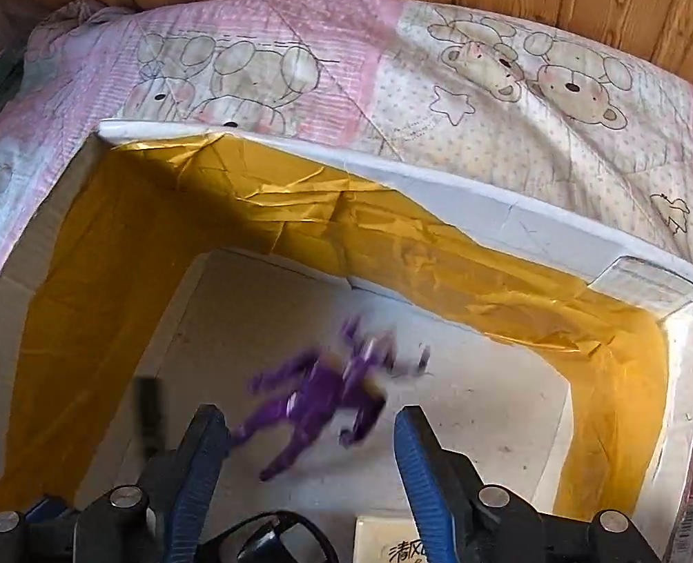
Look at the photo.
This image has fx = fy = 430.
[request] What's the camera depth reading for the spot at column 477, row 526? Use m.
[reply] 0.070
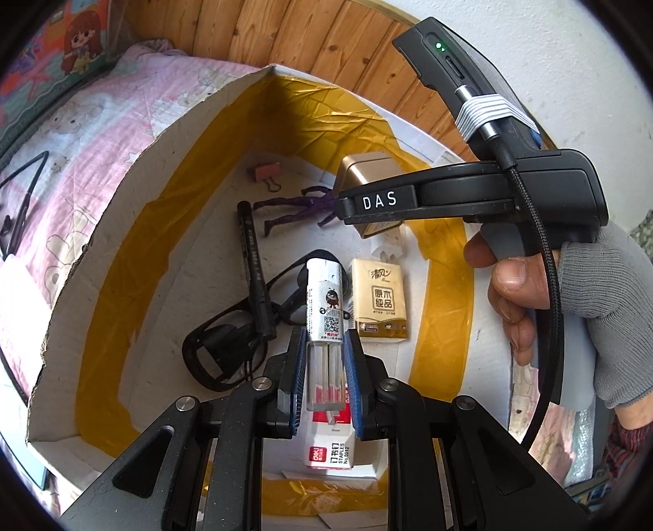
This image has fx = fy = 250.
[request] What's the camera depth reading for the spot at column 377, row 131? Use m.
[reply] 0.215
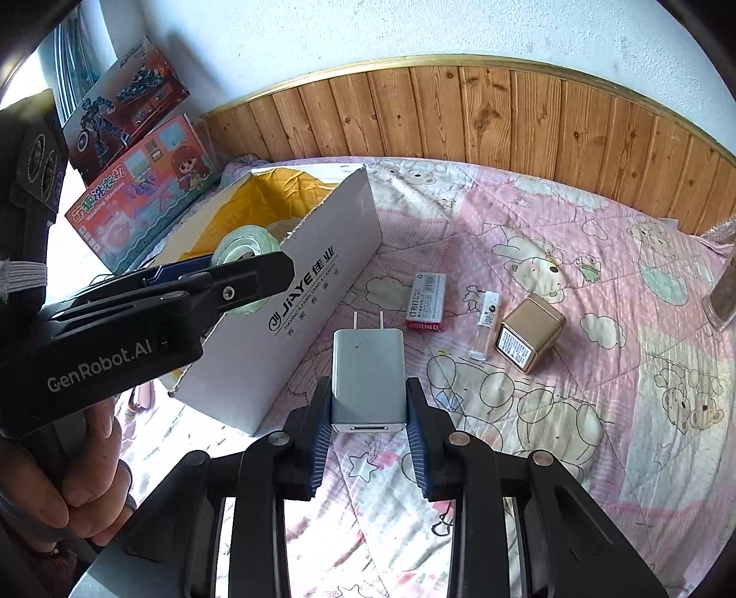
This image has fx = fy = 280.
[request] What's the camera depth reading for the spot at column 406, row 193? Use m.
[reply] 0.454
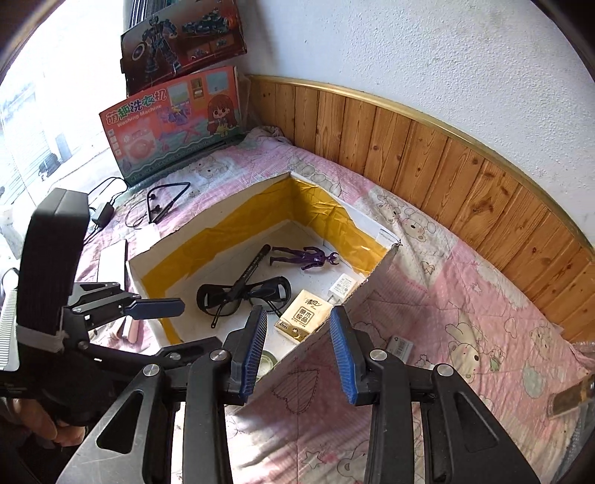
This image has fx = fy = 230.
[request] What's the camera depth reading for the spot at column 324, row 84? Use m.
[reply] 0.492
